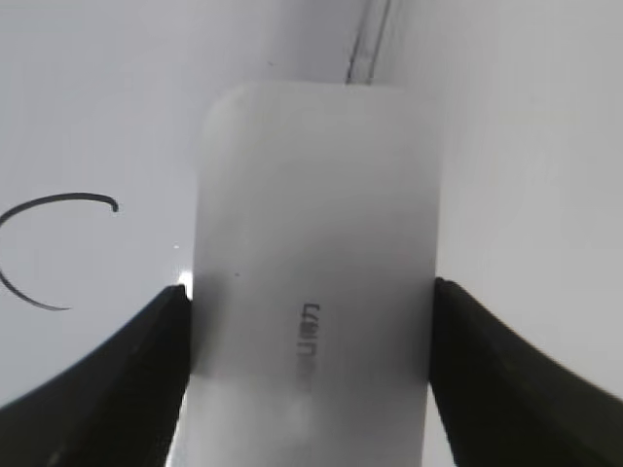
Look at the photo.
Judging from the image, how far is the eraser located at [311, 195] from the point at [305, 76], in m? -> 0.181 metres
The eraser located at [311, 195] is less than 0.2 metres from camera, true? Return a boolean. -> true
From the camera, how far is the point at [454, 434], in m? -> 0.103 metres
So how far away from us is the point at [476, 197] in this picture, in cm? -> 29.6 centimetres
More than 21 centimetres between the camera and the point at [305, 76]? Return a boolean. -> true
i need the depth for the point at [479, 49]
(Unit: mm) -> 288 millimetres
